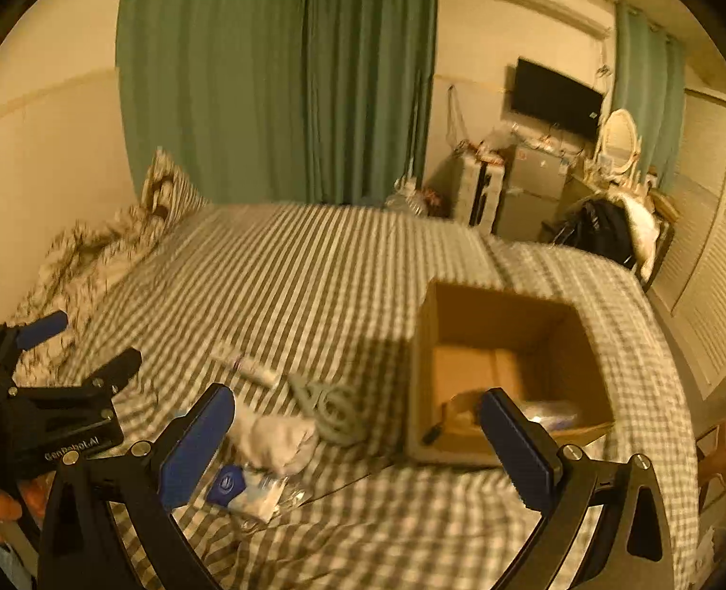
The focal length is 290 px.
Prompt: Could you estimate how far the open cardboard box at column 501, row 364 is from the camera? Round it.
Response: It's roughly 38 cm from the lens.

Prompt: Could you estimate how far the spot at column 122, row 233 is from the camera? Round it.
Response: It's roughly 51 cm from the lens.

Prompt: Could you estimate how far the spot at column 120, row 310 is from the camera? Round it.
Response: It's roughly 40 cm from the lens.

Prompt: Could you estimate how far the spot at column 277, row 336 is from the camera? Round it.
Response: It's roughly 41 cm from the lens.

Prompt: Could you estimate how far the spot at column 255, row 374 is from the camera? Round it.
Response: It's roughly 35 cm from the lens.

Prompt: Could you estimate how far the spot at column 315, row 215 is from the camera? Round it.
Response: It's roughly 67 cm from the lens.

